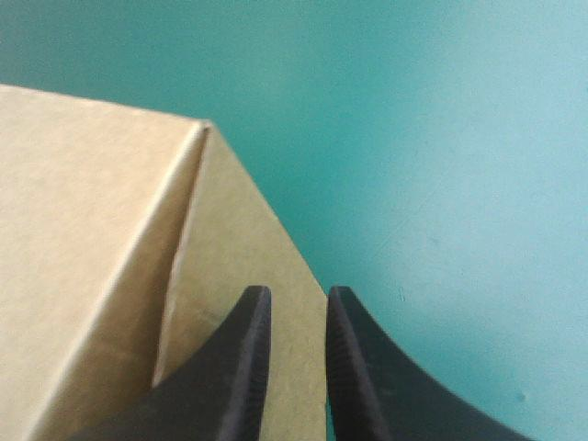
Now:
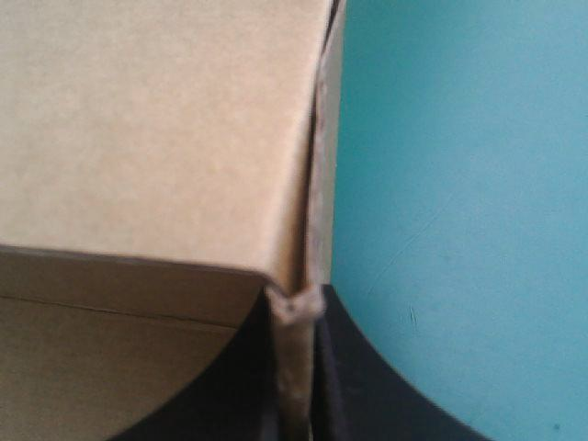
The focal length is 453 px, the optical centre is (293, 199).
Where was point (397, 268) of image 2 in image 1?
[389, 251]
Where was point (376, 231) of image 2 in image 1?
[371, 215]
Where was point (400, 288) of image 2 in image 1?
[391, 269]
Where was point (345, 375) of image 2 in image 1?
on the gripper
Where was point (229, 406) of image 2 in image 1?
on the gripper
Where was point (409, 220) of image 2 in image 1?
[402, 204]
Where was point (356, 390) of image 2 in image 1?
on the gripper
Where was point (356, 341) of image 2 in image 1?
on the gripper
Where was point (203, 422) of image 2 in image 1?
on the gripper
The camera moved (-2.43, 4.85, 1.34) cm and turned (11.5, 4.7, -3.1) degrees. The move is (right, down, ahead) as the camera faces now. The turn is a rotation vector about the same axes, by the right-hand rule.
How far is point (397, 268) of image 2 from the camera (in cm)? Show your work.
Match in image 1: (389, 251)
Lens distortion: small
With the camera's turn undone = (389, 251) rotated by (-11.5, -4.7, 3.1) degrees = (349, 350)
Shift in y = 350 - 268 = 82 px
Pixels from centre = 350 - 199 = 151 px
Depth = (focal length * move down - pixels from centre * move ahead) / shift = (453 * 4.85 - 151 * 1.34) / 82 = (2197.05 - 202.34) / 82 = 1994.71 / 82 = 24.3 cm
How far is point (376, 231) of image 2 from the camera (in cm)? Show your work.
Match in image 1: (371, 215)
Lens distortion: small
With the camera's turn undone = (371, 215) rotated by (-11.5, -4.7, 3.1) degrees = (331, 311)
Shift in y = 311 - 231 = 80 px
Pixels from centre = 311 - 199 = 112 px
Depth = (focal length * move down - pixels from centre * move ahead) / shift = (453 * 4.85 - 112 * 1.34) / 80 = (2197.05 - 150.08) / 80 = 2046.97 / 80 = 25.6 cm
